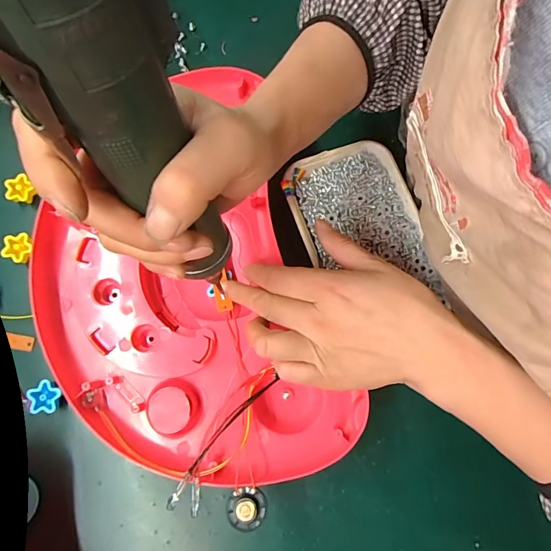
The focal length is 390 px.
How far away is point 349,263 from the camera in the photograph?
281mm

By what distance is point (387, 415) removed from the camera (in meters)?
0.341

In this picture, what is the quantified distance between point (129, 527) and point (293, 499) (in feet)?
0.436

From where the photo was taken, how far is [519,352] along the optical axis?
0.694 feet

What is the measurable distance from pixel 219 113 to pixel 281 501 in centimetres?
29.6

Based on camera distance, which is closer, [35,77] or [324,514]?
[35,77]

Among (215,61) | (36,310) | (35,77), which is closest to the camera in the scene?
(35,77)

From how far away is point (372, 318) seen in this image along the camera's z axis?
0.251 meters

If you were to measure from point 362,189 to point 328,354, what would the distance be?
17.1 centimetres

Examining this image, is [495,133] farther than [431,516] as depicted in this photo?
No

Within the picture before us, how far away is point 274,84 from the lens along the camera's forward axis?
22.9 centimetres

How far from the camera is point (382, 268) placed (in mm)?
274

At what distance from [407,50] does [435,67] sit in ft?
0.234

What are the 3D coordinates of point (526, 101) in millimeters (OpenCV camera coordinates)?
(107, -74, 168)

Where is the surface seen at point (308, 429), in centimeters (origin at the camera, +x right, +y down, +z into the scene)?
(2.5, 11.7, 30.1)

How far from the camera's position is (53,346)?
30.1 cm

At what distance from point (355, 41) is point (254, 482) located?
1.003 ft

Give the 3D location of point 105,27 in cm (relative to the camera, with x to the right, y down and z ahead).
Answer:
(-4.6, -6.7, 10.7)

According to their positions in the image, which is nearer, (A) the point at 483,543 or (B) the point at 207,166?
(B) the point at 207,166

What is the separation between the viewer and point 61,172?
0.145 meters

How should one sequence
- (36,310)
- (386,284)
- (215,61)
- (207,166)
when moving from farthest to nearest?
(215,61)
(36,310)
(386,284)
(207,166)

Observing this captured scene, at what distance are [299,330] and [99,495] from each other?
21.7 centimetres

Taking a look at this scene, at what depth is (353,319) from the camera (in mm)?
254
